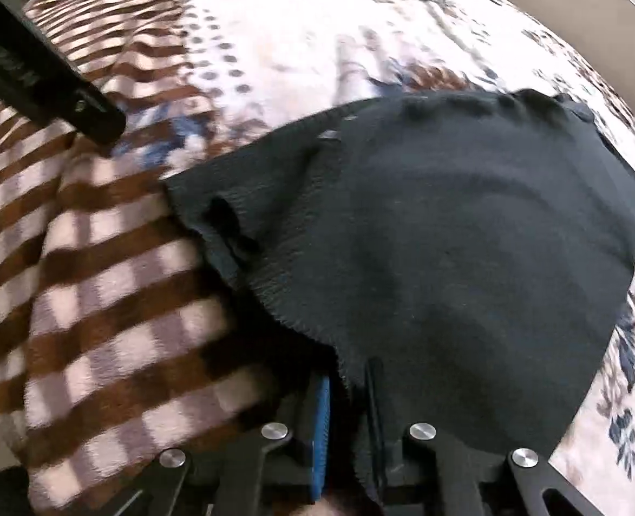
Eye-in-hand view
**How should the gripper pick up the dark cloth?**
Pinch an edge and lift gently.

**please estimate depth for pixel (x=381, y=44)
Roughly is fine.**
275 mm

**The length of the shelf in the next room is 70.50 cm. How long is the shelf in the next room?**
The shelf in the next room is 70.50 cm long.

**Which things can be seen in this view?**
There is a dark cloth, a brown and white checked fabric, a floral fabric and black gripper parts.

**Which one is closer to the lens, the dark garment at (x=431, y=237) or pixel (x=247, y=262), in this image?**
pixel (x=247, y=262)

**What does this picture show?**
A dark cloth lies on a bed-like surface covered with floral and checked fabrics, with black gripper parts at the edges of the view.

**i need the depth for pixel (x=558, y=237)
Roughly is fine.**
204 mm

